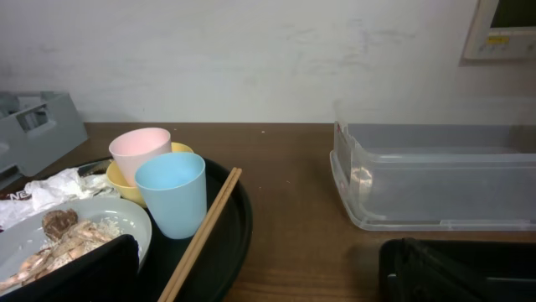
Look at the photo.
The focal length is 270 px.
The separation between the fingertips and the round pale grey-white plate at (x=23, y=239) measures 14.7 inches.
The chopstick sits 8.2 inches from the gripper's fingertips.
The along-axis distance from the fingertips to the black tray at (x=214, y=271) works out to 5.2 inches.
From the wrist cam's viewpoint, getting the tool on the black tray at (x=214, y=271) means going down.
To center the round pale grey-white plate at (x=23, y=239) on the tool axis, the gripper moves 11.4 inches to the left and 6.3 inches down.
